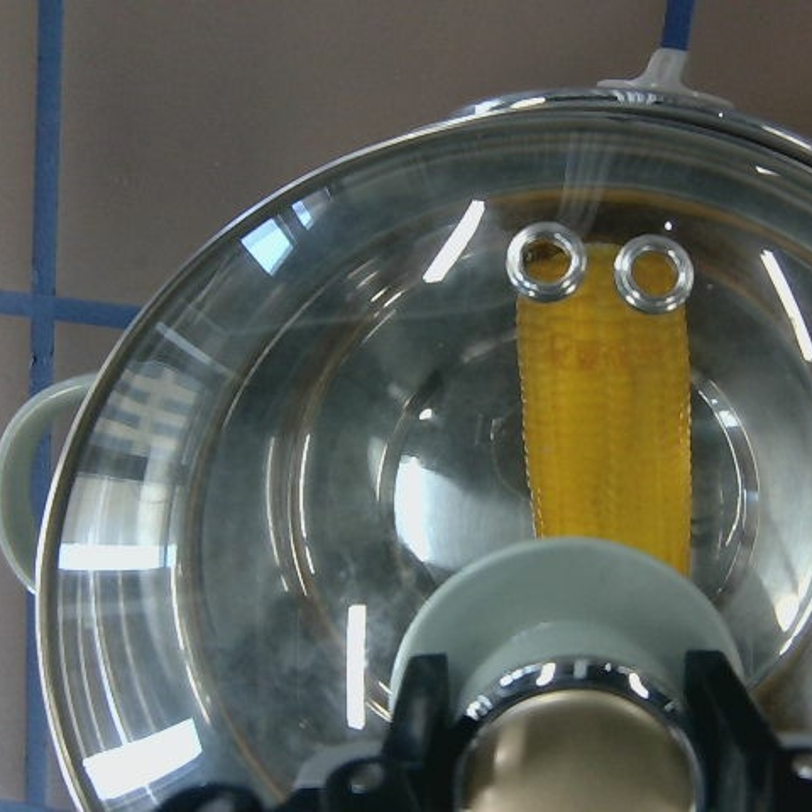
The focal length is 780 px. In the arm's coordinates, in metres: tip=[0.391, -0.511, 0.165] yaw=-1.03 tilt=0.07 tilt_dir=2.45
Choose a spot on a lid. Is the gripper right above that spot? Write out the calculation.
Lid: at (293, 455)
Where the gripper would land: (565, 694)
Error right in the image ≈ -0.088 m
Error up in the image ≈ 0.032 m
Image right, in the arm's axes = (cos(yaw), sin(yaw)) = (cos(-1.03), sin(-1.03)) = (0.515, -0.857)
Image up, in the arm's axes = (-sin(yaw), cos(yaw)) = (0.857, 0.515)
Move = error right × image right + error up × image up = -0.088 × (0.515, -0.857) + 0.032 × (0.857, 0.515) = (-0.018, 0.092) m
New position = tip + move = (0.391, -0.511) + (-0.018, 0.092) = (0.373, -0.419) m
Length of the move = √((-0.018)² + 0.092²) = 0.094 m
Lined up (within 0.02 m)? 0.094 ≥ 0.02, so no
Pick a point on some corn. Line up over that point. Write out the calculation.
Corn: at (601, 364)
Where the gripper would land: (565, 694)
Error right in the image ≈ 0.011 m
Error up in the image ≈ 0.063 m
Image right, in the arm's axes = (cos(yaw), sin(yaw)) = (cos(-1.03), sin(-1.03)) = (0.515, -0.857)
Image up, in the arm's axes = (-sin(yaw), cos(yaw)) = (0.857, 0.515)
Move = error right × image right + error up × image up = 0.011 × (0.515, -0.857) + 0.063 × (0.857, 0.515) = (0.060, 0.023) m
New position = tip + move = (0.391, -0.511) + (0.060, 0.023) = (0.451, -0.488) m
Length of the move = √(0.060² + 0.023²) = 0.064 m
Lined up to begin with (within 0.02 m)? 0.064 ≥ 0.02, so no
